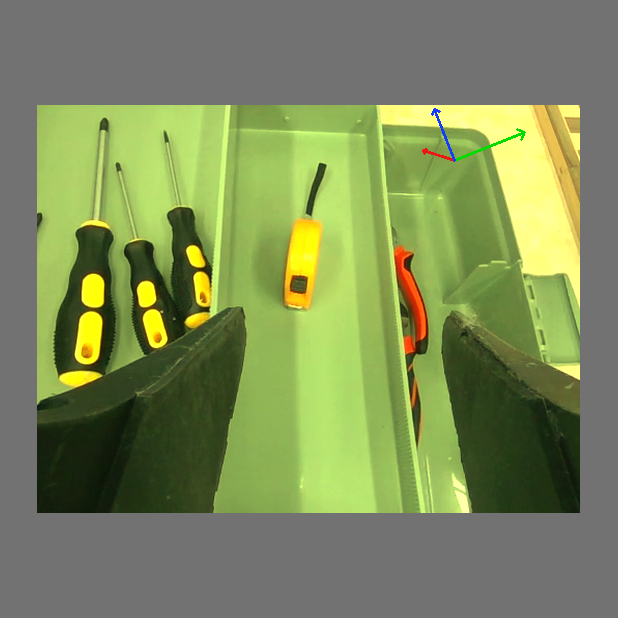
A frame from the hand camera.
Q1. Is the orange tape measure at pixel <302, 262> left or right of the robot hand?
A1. left

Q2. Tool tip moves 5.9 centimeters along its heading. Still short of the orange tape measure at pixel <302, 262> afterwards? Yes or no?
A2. yes

